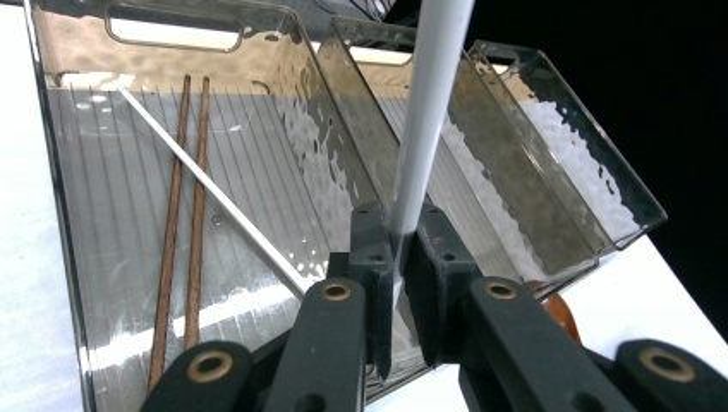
camera to the white chopstick seen at column 426, row 110 distance pls
I need it in centimeters.
The camera is 7.1 cm from the white chopstick seen at column 426, row 110.
I'm trying to figure out if the point at column 622, row 98 or the point at column 382, row 96 is closer to the camera. Which?
The point at column 382, row 96, by the look of it.
Give me the difference in range between the point at column 582, row 182 and the point at column 452, row 199, the first being farther. I need it in centimeters.
By about 10.8 cm.
How much distance lies between the white chopstick seen at column 426, row 110 and the point at column 382, row 96, point to point in centimeters?
It comes to 34.3 cm.
